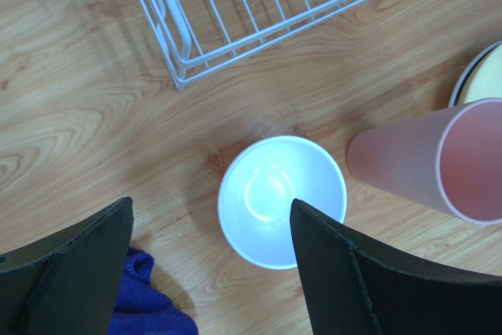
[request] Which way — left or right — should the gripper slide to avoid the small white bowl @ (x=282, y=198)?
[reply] left
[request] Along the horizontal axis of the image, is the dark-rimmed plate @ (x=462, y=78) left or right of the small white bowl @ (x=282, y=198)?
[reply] right
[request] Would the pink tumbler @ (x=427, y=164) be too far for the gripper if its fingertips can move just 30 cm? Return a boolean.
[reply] false
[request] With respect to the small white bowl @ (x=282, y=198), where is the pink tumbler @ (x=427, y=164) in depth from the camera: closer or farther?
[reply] closer
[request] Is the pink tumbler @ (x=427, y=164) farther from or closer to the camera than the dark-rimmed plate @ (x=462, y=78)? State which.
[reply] closer
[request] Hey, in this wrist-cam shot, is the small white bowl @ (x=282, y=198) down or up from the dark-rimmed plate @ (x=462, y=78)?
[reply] down
